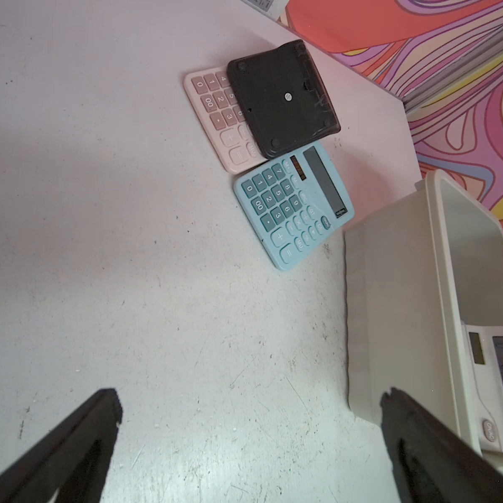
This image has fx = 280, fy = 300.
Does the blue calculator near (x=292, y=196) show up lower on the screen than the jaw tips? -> No.
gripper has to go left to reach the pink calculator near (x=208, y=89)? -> Yes.
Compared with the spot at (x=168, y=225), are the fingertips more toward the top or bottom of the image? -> Bottom.
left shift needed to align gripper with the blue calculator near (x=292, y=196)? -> No.
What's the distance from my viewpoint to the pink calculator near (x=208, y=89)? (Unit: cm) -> About 33.3 cm.
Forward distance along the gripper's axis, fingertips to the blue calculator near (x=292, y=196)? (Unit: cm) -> About 28.3 cm.
